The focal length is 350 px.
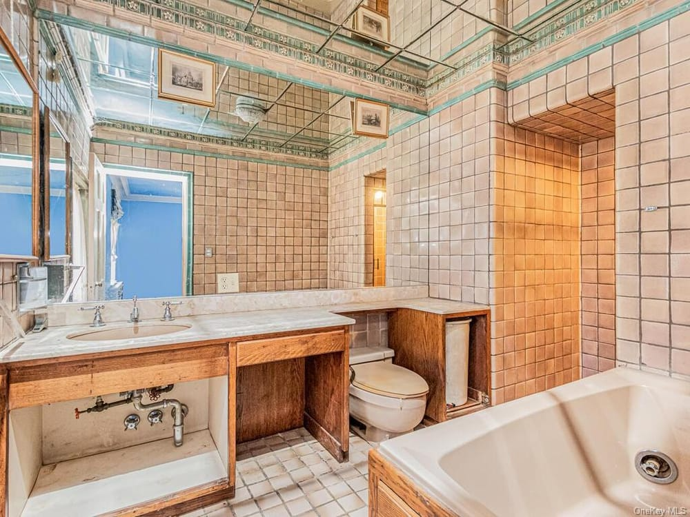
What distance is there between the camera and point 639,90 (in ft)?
5.23

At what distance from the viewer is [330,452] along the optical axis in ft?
5.91

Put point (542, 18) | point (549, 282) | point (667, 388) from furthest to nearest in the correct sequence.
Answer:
point (549, 282), point (542, 18), point (667, 388)

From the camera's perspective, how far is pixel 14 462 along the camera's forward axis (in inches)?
46.5

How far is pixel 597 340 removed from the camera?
2418 mm

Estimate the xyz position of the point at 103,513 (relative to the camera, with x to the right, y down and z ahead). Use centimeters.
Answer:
(-87, 91, 126)

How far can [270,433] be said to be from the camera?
200cm

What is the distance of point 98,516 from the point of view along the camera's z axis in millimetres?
1248

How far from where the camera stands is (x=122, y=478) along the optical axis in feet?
4.75

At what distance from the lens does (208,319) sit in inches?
67.2

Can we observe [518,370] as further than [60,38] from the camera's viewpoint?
Yes

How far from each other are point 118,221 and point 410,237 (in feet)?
5.92

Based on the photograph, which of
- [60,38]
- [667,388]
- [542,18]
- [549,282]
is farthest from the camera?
[549,282]

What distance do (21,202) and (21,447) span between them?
0.86 metres

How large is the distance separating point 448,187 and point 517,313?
3.02 feet

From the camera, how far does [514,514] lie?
3.18ft

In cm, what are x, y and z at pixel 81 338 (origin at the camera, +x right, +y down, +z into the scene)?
(-107, 32, 143)

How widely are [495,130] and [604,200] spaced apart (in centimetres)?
97

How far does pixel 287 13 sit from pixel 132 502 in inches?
96.0

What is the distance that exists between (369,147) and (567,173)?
1391 millimetres

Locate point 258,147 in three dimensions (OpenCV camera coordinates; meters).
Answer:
(-0.49, -0.63, 1.99)

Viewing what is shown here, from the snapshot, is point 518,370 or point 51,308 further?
point 518,370
